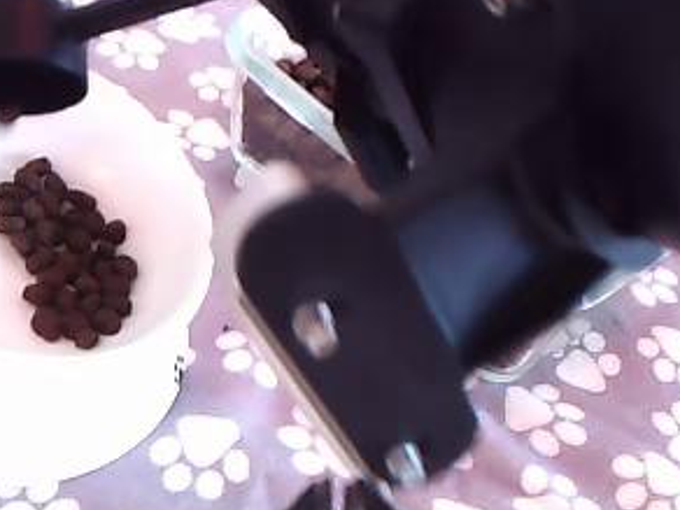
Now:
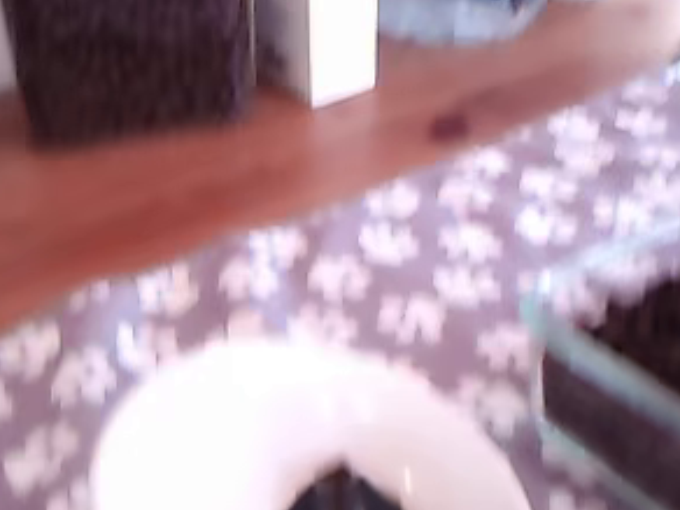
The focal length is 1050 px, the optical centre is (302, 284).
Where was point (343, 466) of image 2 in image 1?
[44, 169]
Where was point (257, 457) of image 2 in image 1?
out of view
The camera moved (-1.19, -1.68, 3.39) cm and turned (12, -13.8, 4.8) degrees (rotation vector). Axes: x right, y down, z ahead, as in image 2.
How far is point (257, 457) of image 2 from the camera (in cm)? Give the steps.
Same point in image 1: out of view, so can't triangulate
Depth by eye: about 32.2 cm
